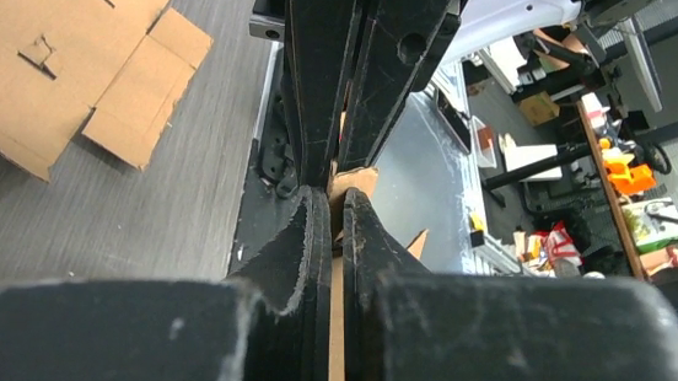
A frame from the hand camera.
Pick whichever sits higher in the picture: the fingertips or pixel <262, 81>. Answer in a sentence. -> Pixel <262, 81> is higher in the picture.
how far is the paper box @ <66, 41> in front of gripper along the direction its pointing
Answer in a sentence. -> The remaining forward travel before the fingers are even with the paper box @ <66, 41> is 9.1 inches.
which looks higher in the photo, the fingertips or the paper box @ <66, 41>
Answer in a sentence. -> In the photo, the paper box @ <66, 41> appears higher than the fingertips.
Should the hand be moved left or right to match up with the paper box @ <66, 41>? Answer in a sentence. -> With the gripper as reference, the paper box @ <66, 41> sits to the left.
